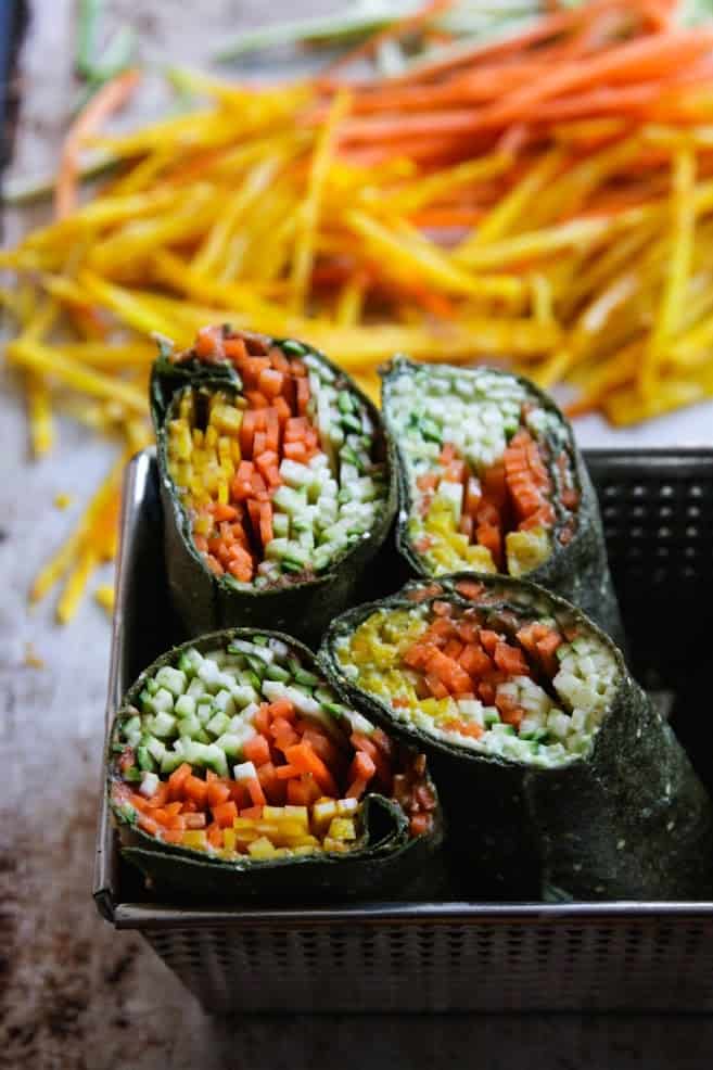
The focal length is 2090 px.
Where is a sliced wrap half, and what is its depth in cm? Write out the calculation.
Location: (529, 740)
Edge pixels: (372, 603), (708, 896)
Size in the image = sqrt((708 - 372)^2 + (896 - 603)^2) = 446 px
True size: about 8.6 cm
Distance = focal length * true size / size in the image = 2090 * 8.6 / 446 = 40.3 cm
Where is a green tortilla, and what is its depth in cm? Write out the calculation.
Location: (279, 876)
Edge pixels: (106, 775), (438, 886)
Size in the image = sqrt((438 - 106)^2 + (886 - 775)^2) = 350 px
True size: about 6.5 cm
Distance = focal length * true size / size in the image = 2090 * 6.5 / 350 = 38.8 cm
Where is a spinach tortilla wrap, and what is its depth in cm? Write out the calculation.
Location: (264, 781)
Edge pixels: (117, 716), (436, 856)
Size in the image = sqrt((436 - 117)^2 + (856 - 716)^2) = 348 px
True size: about 6.5 cm
Distance = focal length * true size / size in the image = 2090 * 6.5 / 348 = 39.0 cm
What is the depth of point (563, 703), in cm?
39.6
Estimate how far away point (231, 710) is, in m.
0.40
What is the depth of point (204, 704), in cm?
39.8
